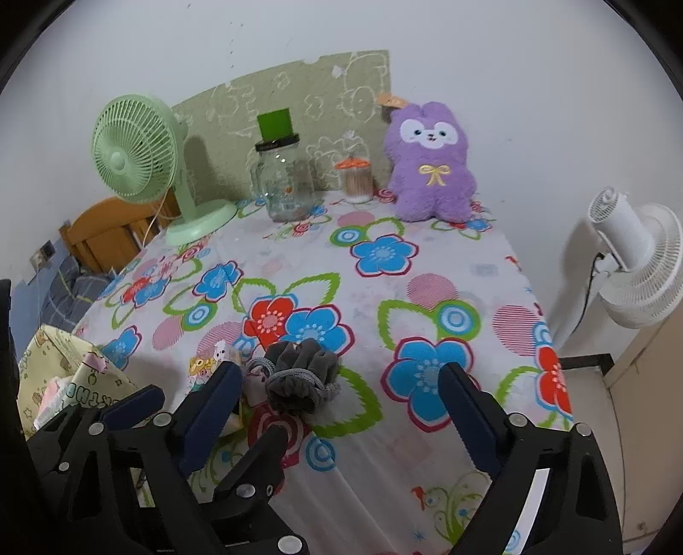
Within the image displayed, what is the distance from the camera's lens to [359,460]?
15.0 centimetres

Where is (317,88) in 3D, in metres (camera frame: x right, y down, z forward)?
(-0.041, -0.379, 0.378)

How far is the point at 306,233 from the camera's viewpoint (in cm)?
38.5

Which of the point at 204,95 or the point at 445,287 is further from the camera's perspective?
the point at 204,95

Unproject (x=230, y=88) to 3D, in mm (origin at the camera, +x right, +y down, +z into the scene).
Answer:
(-225, -421, 384)

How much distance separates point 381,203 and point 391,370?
318 mm

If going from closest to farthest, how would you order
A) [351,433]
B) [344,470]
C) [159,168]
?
1. [344,470]
2. [351,433]
3. [159,168]

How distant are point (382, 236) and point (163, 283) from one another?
344 mm

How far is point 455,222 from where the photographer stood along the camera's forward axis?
1.164 ft

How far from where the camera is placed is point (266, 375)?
19.1cm

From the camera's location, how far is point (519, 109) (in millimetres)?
315

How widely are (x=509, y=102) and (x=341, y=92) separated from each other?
12.57 inches

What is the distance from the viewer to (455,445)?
5.72 inches

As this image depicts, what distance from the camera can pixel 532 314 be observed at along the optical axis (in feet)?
0.706

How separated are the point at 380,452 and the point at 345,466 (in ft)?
0.082

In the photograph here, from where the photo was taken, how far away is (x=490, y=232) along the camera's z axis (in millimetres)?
330

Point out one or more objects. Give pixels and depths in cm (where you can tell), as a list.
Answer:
- flowered tablecloth (384, 278): 28.4 cm
- white fan (640, 265)

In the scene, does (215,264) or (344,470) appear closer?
(344,470)
